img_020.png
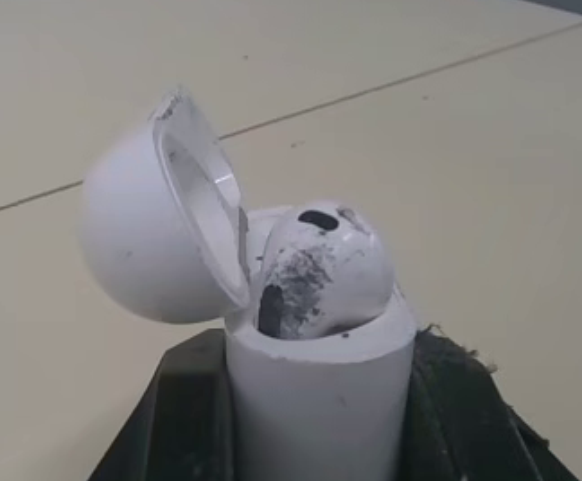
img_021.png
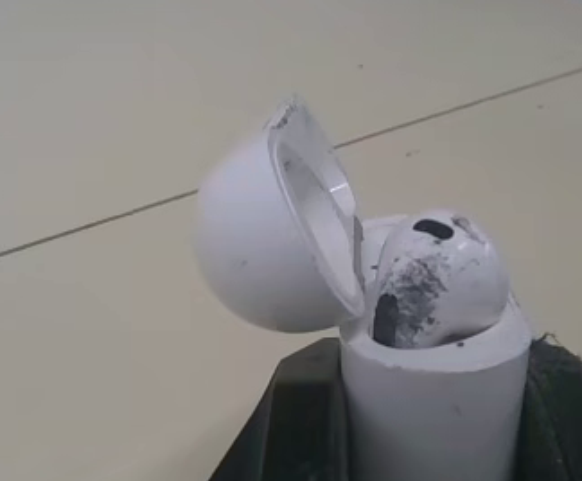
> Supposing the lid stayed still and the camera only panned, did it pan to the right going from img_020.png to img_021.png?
no
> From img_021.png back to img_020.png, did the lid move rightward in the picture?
no
